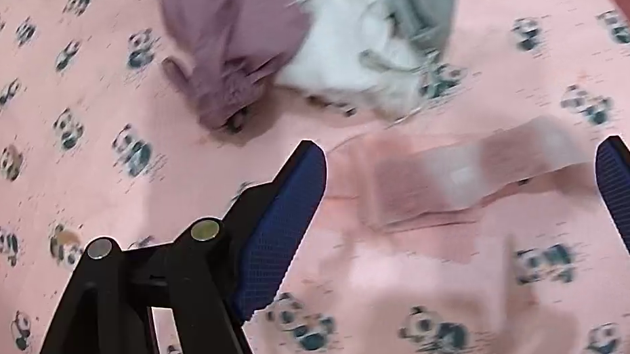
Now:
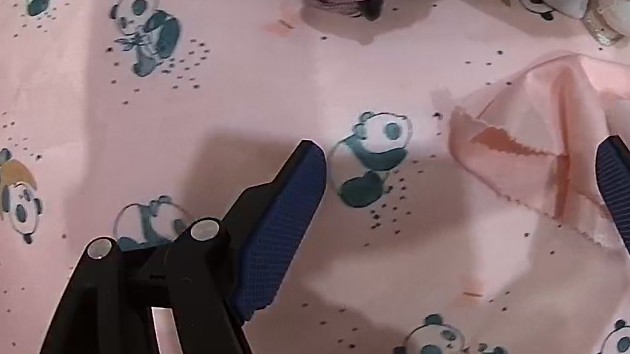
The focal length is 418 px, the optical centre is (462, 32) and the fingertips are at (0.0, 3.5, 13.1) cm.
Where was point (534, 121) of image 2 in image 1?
[339, 180]
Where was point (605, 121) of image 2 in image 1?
[375, 174]
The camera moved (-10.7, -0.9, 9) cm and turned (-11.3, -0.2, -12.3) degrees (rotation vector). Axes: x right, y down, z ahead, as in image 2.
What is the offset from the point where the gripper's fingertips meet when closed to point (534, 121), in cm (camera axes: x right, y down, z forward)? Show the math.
Match in image 1: (339, 180)
Lens distortion: too large to triangulate
Depth: about 14.1 cm
Right of the camera = (x - centre x) * depth / focal length = (534 - 462) * 14.1 / 418 = 2.4 cm
Down from the camera = (y - centre y) * depth / focal length = (121 - 32) * 14.1 / 418 = 3.0 cm
Offset = (right, down, depth) - fingertips = (2.4, 3.0, 14.1) - (0.0, 3.5, 13.1) = (2.4, -0.5, 1.0) cm
Between the fingers? maybe
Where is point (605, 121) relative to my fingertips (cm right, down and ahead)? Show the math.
Match in image 1: (375, 174)
Lens distortion: small
Corrected for the turn = (375, 174) rotated by (11.3, 0.2, 12.3) degrees = (362, 67)
Shift in x = 362 - 605 = -243 px
Pixels from centre = 362 - 462 = -100 px
Depth = (focal length * move right - pixels from centre * move ahead) / shift = (418 * (-10.7) - (-100) * 9) / (-243) = (-4472.6 - (-900)) / (-243) = -3572.6 / (-243) = 14.7 cm
Right of the camera: about 5.4 cm
Down from the camera: about 3.3 cm
Offset = (right, down, depth) - fingertips = (5.4, 3.3, 14.7) - (0.0, 3.5, 13.1) = (5.4, -0.2, 1.6) cm
Between the fingers? no
